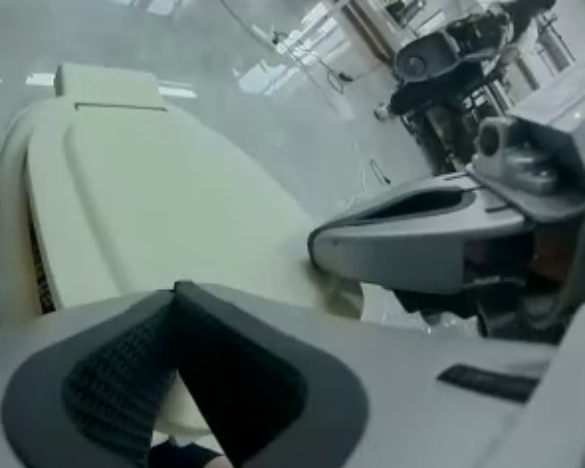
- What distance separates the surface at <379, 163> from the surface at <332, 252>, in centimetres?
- Estimated: 181.8 centimetres.
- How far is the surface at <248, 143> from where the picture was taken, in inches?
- It's about 37.7 inches away.
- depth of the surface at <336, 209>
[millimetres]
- 1260 millimetres.
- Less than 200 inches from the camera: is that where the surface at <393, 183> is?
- Yes.
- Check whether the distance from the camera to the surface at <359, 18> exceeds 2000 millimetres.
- Yes.
